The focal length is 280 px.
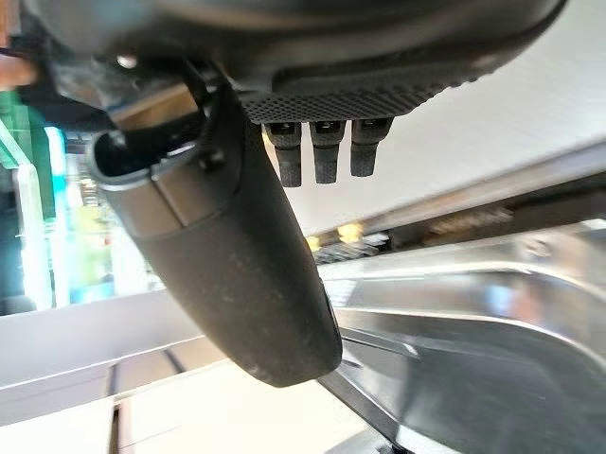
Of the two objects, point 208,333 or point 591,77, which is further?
point 591,77

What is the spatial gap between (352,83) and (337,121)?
0.059 metres

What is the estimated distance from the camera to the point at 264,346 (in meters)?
0.088

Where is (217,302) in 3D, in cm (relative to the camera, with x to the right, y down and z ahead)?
(-2.2, 1.7, 7.4)

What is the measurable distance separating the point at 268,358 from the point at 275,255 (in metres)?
0.042

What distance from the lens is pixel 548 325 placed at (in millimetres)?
172

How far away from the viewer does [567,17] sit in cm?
14.8

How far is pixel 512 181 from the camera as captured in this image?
0.187 metres

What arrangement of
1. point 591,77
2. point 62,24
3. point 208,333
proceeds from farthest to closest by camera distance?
point 591,77
point 208,333
point 62,24

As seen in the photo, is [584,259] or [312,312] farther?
[584,259]

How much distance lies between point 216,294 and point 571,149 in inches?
8.15

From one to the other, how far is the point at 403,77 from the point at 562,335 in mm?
195

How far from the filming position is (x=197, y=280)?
71 millimetres

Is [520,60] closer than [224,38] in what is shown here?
No

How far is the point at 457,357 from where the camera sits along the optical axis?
237 millimetres

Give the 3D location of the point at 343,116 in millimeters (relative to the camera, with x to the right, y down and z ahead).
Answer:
(12, -34, 81)

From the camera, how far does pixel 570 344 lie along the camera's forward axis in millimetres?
167

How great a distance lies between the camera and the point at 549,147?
16.9 cm

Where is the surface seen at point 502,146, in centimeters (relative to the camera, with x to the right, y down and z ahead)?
(13.2, -5.9, 18.8)

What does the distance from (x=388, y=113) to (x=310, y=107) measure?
23 millimetres

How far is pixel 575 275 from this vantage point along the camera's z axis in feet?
0.552

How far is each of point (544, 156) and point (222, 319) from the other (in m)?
0.205

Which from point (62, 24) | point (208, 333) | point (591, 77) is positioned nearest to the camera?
point (62, 24)
